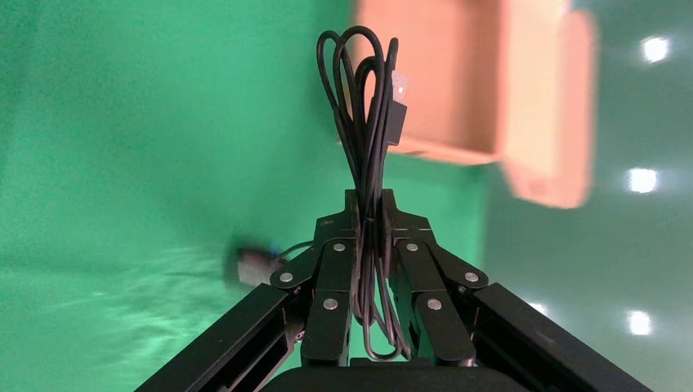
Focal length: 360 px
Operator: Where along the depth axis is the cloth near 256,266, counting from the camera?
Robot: 33.5 centimetres or so.
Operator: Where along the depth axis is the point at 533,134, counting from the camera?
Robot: 44.2 centimetres or so.
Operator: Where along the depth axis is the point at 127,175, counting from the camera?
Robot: 30.2 centimetres or so.
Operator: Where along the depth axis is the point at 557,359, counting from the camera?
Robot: 7.4 centimetres or so.
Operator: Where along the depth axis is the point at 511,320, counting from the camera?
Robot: 8.5 centimetres or so.
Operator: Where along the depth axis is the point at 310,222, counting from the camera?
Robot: 35.3 centimetres or so.
